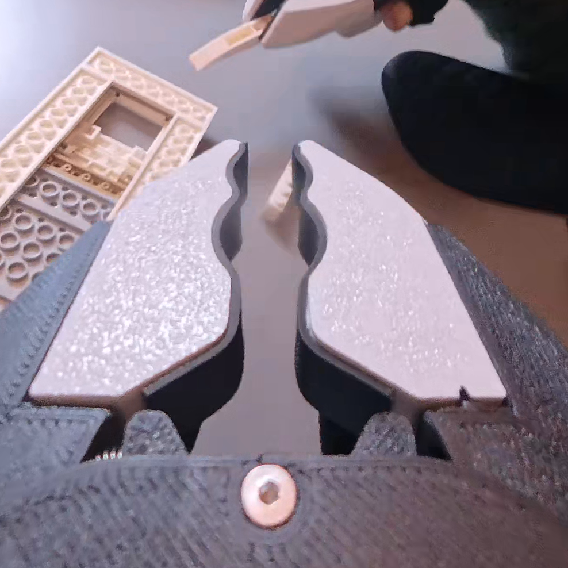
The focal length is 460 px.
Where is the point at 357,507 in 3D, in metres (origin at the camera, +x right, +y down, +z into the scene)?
(0.008, 0.022, 0.056)

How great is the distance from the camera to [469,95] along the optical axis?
313 mm

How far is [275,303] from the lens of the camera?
7.99 inches

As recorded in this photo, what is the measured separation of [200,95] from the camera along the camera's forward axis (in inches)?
9.17

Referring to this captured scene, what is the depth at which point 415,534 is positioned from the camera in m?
0.055

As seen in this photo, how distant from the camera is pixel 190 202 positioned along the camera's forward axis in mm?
98

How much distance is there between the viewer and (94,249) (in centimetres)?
8.7

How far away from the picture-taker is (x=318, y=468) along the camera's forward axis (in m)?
0.059

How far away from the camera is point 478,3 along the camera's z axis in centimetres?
27.0

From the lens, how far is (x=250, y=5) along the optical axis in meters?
0.197
